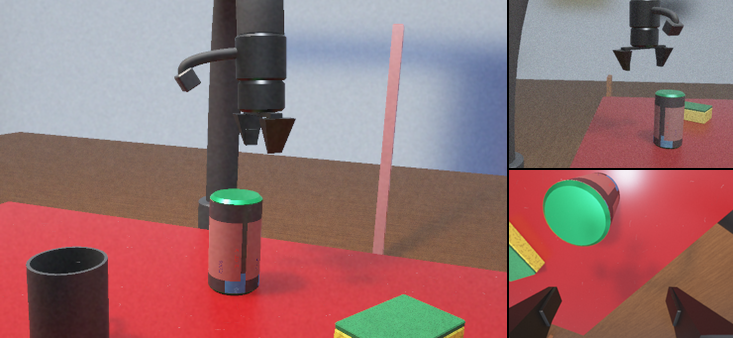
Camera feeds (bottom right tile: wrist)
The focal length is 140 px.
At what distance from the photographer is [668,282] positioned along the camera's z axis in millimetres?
1158

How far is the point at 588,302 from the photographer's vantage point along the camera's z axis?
0.404 meters

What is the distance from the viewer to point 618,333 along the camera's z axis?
5.599ft

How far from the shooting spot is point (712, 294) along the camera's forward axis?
119.6cm

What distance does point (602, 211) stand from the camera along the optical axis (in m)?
0.127

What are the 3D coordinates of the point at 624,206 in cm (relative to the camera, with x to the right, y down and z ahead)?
(0.7, -8.5, 24.1)

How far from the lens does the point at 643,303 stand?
1.343 meters

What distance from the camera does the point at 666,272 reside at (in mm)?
1100

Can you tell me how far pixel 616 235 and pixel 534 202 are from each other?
157 millimetres

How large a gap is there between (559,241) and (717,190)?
1.006 feet

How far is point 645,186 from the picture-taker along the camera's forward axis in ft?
0.724

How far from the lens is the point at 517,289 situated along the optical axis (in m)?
0.392

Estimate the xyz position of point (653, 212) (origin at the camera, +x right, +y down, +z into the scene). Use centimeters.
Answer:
(5.9, -7.5, 24.3)

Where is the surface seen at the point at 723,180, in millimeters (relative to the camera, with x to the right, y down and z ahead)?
(161, -115, 206)
